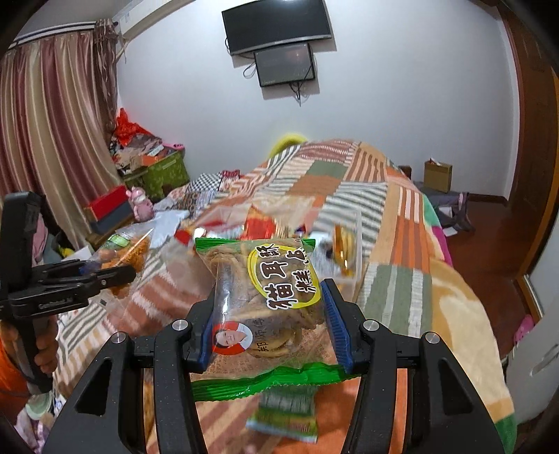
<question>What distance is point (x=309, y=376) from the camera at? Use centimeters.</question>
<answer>7.7 cm</answer>
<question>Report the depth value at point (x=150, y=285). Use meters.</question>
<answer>0.328 m</answer>
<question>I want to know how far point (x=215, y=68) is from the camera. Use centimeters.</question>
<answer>127.9 cm</answer>
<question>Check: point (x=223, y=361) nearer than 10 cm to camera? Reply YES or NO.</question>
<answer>YES</answer>
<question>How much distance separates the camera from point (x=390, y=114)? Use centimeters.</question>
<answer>120.6 cm</answer>
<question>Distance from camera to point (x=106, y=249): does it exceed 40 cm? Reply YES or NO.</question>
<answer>NO</answer>
